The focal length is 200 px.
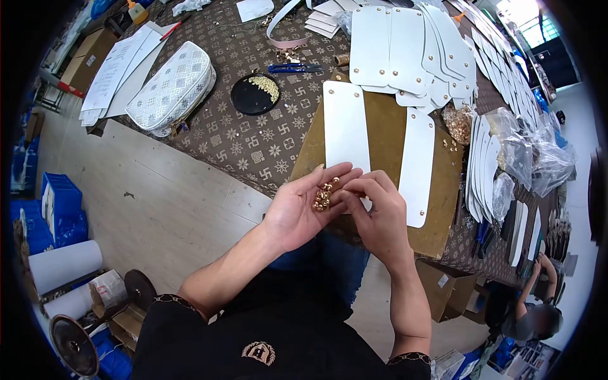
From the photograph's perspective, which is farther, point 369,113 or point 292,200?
point 369,113

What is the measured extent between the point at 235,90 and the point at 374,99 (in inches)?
11.59

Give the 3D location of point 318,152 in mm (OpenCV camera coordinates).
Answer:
(19, -78, 350)

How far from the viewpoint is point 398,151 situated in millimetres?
368

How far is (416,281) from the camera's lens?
268 mm

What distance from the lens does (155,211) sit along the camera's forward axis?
37.92 inches

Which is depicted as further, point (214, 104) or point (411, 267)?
point (214, 104)

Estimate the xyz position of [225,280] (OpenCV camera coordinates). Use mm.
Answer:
(-135, 139, 276)

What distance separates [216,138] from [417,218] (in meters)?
0.440

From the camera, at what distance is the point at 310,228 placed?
287 mm

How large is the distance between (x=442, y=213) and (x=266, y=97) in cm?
46.4

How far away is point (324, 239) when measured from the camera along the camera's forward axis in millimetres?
458

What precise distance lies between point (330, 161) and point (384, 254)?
7.42 inches

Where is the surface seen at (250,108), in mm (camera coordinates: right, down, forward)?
(-111, -169, 340)

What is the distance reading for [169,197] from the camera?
98.8 cm

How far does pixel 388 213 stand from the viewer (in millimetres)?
238

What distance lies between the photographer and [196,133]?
0.332 metres

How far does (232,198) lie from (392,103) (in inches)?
36.48

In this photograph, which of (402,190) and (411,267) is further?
(402,190)

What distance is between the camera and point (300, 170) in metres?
0.344

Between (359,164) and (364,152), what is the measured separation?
0.028m
